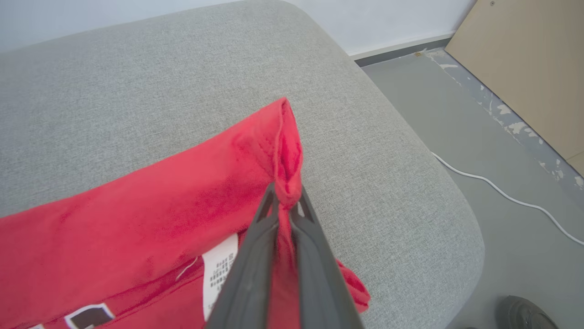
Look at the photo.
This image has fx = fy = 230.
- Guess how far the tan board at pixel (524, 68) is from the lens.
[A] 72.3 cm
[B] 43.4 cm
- A
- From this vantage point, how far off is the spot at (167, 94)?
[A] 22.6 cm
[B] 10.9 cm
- A
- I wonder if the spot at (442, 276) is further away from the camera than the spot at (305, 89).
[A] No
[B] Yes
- A
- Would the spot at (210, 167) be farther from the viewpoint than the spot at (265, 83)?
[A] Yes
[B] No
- B
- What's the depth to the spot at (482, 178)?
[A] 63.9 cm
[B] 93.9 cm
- A
